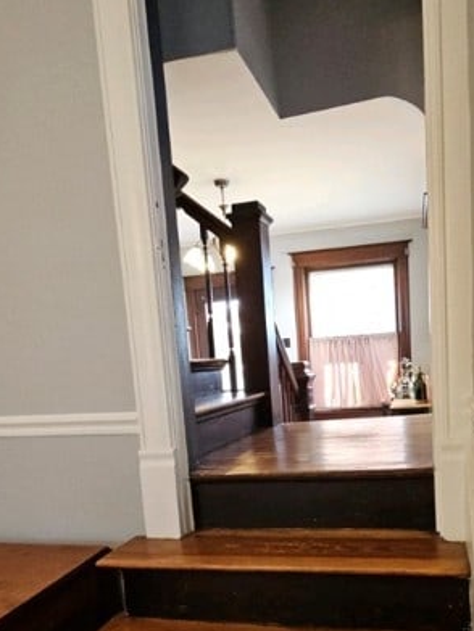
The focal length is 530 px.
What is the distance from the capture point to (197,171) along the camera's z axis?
14.0ft

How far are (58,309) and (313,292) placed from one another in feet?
17.6

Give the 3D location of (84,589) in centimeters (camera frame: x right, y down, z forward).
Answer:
(-46, 83, 151)

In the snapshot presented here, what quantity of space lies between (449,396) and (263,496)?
67 centimetres

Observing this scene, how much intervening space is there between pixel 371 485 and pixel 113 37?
1.54m

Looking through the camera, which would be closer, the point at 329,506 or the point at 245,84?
the point at 329,506

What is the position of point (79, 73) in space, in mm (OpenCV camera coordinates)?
(-461, -705, 1887)

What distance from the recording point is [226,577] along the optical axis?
4.48 feet

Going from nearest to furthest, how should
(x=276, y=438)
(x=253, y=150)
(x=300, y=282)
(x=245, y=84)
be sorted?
(x=276, y=438), (x=245, y=84), (x=253, y=150), (x=300, y=282)

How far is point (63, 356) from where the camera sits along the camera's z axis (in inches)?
73.6

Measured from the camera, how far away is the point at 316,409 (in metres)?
6.75

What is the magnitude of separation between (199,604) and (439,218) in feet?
4.13

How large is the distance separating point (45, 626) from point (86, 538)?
17.6 inches

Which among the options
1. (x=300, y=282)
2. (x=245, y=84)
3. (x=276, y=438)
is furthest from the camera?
(x=300, y=282)

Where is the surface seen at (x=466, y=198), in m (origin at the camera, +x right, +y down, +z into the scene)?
(0.60, -0.29, 1.39)

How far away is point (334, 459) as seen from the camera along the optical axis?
1.74m

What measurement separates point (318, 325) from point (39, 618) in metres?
5.81

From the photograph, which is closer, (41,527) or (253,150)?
(41,527)

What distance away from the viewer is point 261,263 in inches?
117

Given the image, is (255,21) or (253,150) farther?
(253,150)

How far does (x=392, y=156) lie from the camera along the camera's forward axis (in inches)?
164

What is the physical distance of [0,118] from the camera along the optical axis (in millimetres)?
1987

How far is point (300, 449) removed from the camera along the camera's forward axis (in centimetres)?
200
